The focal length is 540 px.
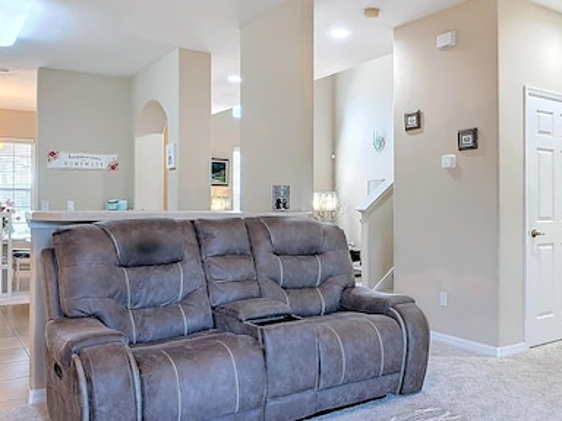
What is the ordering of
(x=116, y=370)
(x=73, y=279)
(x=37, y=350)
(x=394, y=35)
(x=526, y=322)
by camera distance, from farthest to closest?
1. (x=394, y=35)
2. (x=526, y=322)
3. (x=37, y=350)
4. (x=73, y=279)
5. (x=116, y=370)

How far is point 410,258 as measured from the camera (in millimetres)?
4598

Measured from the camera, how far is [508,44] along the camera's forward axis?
3918 millimetres

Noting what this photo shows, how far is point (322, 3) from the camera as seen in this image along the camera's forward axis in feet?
13.9

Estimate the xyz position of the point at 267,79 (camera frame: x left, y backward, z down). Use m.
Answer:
(0.10, -4.56, -1.09)

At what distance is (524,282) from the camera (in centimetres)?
401

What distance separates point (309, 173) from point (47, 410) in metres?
2.29

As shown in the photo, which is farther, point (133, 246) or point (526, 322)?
point (526, 322)

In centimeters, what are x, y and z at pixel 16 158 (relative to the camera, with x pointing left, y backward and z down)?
(462, -1017, -92)

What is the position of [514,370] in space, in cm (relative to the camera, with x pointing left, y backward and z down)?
(-158, -354, 109)

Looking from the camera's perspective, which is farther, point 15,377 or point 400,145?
point 400,145

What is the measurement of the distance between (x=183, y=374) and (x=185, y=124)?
3.72m

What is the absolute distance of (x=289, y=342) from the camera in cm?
268

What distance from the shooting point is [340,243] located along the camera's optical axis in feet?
11.9

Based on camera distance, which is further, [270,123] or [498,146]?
[270,123]

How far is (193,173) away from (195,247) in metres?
2.77

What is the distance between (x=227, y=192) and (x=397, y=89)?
20.0 ft

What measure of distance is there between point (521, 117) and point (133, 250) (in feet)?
9.69

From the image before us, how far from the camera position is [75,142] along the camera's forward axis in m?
6.90

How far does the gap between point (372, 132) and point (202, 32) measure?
539 cm

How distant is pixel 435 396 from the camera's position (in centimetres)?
309

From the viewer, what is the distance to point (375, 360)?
2.90 m

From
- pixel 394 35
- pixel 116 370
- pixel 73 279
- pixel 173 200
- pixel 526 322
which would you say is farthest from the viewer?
pixel 173 200
